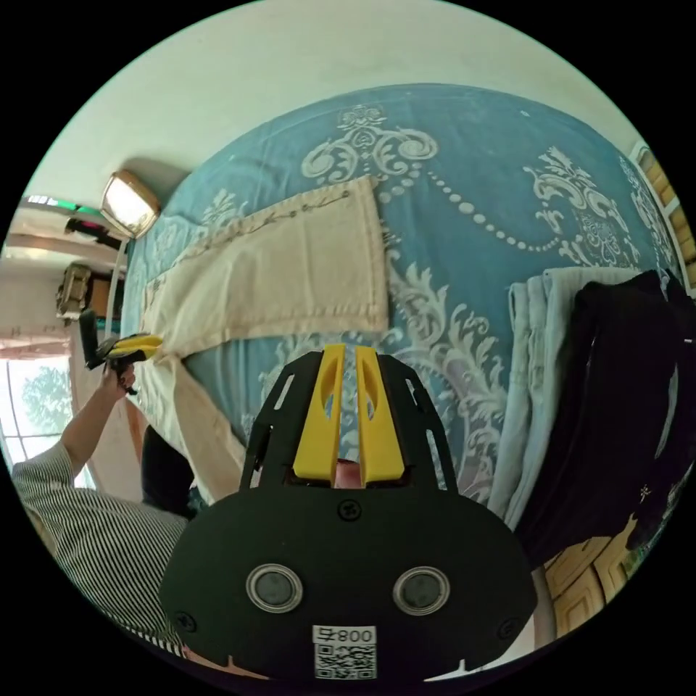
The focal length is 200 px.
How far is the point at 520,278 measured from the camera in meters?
0.174

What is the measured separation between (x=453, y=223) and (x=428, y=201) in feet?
0.153

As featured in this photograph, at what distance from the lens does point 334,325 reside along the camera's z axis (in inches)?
9.80

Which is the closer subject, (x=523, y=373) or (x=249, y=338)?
(x=523, y=373)

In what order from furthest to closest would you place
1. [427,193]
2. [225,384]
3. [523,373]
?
[225,384], [427,193], [523,373]

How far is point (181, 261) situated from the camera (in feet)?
1.284

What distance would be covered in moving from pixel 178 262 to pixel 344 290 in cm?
50.7

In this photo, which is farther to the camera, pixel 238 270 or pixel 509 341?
pixel 238 270

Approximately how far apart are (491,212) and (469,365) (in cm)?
19.9

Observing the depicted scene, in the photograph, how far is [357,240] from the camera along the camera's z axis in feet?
0.776

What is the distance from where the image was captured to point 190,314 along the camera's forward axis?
36.2 cm

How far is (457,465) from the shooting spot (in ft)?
0.660

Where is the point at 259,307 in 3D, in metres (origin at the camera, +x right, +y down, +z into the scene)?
(-0.137, -0.074, 0.288)

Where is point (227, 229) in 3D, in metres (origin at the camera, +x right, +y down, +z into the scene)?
(-0.254, -0.263, 0.330)

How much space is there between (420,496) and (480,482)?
230 mm

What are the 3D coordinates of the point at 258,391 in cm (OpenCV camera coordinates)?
(-14.1, 5.5, 29.4)

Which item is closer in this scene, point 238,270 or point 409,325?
point 409,325

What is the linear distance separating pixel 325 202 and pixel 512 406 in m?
0.358

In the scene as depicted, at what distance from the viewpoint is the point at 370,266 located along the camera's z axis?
23.2cm

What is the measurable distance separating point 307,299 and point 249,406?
0.194 metres

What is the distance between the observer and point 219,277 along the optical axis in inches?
13.00

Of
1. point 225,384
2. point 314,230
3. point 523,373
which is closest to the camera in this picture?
point 523,373

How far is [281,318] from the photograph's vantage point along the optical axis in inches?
10.81
